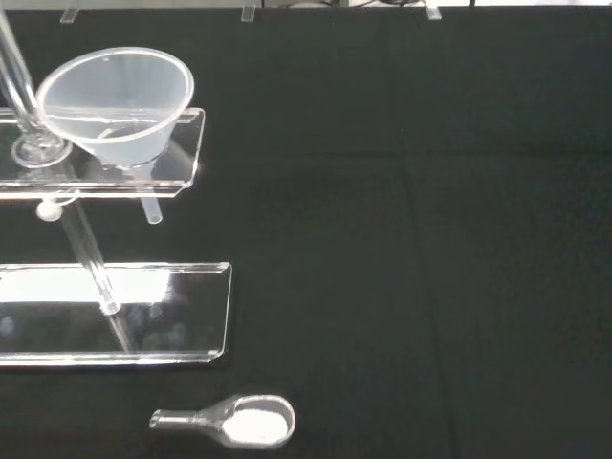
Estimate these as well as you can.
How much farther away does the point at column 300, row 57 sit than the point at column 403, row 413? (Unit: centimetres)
Relative to the point at column 403, row 413, the point at column 300, row 57 is further back by 33.3 cm.
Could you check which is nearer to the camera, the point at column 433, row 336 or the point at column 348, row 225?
For the point at column 433, row 336 versus the point at column 348, row 225, closer to the camera is the point at column 433, row 336.
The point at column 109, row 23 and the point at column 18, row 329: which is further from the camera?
Of the point at column 109, row 23 and the point at column 18, row 329, the camera is farther from the point at column 109, row 23.
